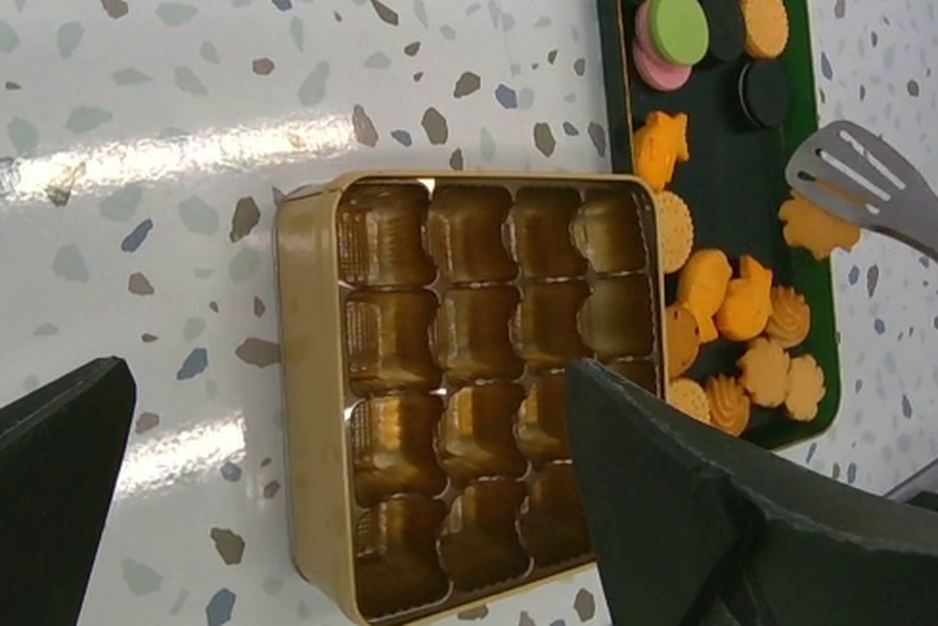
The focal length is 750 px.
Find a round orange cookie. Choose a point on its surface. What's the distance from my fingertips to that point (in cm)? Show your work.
Where the fingertips would meet: pixel (344, 372), depth ≈ 14.8 cm
Round orange cookie: pixel (766, 362), depth ≈ 46.7 cm
Ahead = object depth - fingertip depth = 46.7 - 14.8 = 31.9 cm
Right of the fingertips ≈ 24.8 cm
Down from the fingertips ≈ 4.7 cm
Distance = sqrt(ahead^2 + right^2 + down^2) = sqrt(31.9^2 + 24.8^2 + 4.7^2) = 40.7 cm
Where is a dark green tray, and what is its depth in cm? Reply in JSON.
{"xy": [732, 186], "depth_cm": 48.3}
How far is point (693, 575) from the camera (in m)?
0.089
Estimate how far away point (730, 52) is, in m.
0.462
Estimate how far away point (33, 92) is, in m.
0.284
